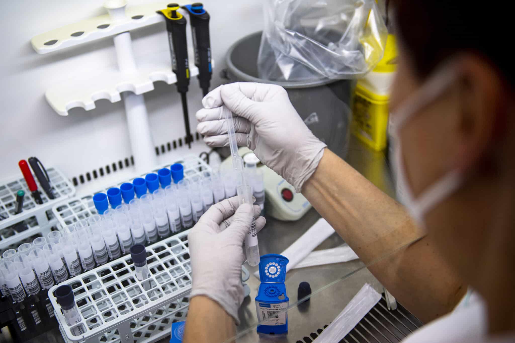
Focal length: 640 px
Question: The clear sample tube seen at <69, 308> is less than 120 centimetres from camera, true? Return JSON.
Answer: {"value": true}

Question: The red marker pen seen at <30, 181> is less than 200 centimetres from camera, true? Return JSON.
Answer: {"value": true}

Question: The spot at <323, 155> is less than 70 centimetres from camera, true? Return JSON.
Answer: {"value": false}

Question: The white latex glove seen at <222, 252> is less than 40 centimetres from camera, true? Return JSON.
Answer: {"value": false}

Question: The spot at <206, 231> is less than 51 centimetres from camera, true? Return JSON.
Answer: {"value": false}

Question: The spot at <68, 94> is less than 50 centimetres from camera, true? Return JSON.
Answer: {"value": false}

